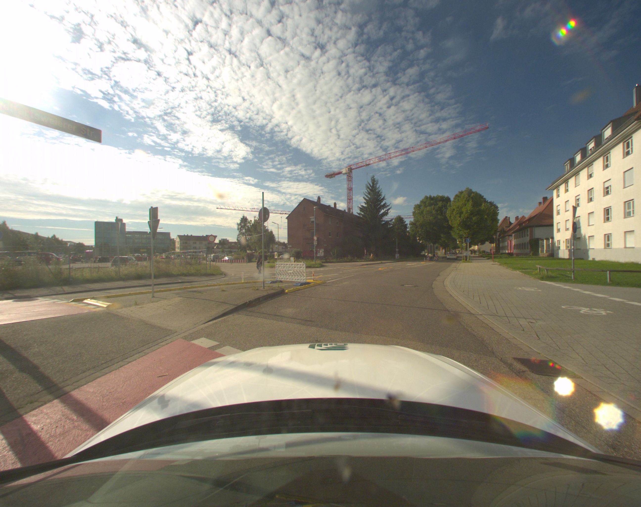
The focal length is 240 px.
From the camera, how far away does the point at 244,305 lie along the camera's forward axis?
6.79 metres

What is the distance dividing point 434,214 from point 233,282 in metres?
57.9

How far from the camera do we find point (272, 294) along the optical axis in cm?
842

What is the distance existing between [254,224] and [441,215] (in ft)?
167

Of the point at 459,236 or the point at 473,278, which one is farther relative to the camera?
the point at 459,236

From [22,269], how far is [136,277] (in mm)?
4502

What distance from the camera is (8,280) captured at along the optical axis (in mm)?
11219

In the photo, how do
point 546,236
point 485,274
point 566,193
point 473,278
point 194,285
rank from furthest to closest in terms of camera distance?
point 546,236, point 566,193, point 485,274, point 473,278, point 194,285

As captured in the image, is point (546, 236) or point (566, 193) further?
point (546, 236)

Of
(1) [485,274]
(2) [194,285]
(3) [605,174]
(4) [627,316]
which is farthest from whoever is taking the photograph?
(3) [605,174]

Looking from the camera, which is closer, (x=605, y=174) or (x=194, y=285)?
(x=194, y=285)

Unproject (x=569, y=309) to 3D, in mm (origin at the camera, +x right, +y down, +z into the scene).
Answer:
(6315, 1469, 6204)

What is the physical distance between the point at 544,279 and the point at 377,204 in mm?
42782

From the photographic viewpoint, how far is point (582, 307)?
6.43 meters

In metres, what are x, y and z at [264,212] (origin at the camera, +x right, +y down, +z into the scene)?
(-2.36, -1.54, 9.44)

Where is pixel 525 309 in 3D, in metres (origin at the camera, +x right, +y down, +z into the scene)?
(5.33, 1.49, 6.37)

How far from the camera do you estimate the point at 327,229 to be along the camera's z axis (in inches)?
1952

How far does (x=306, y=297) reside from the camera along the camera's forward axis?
8.13 m

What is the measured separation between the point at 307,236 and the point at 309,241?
1.95m

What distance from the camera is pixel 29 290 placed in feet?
34.9

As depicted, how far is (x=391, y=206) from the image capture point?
52.6m

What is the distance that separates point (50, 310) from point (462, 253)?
130 ft

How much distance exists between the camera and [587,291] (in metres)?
8.99
